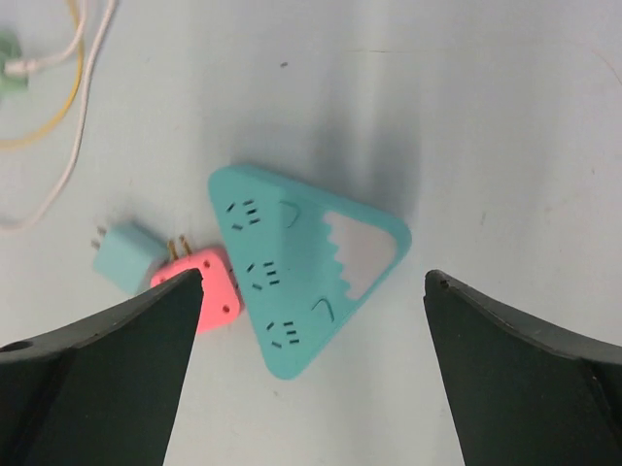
Q: What's the range from the camera to point 181,224?
A: Around 293 millimetres
Q: Depth-wise, the teal triangular power strip located at 301,272 or the light blue plug located at 126,257: which comes first?
A: The teal triangular power strip
Q: Depth of the pink plug located at 216,288 from the viewer?
A: Around 277 millimetres
Q: Looking at this photo, what's the depth of point 575,374?
A: Around 62 millimetres
Q: distance camera point 467,235
A: Around 250 millimetres
